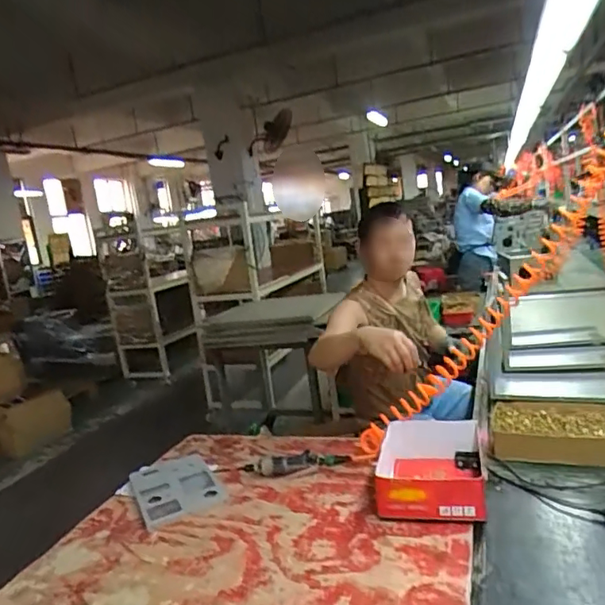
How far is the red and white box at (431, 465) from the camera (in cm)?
106.5
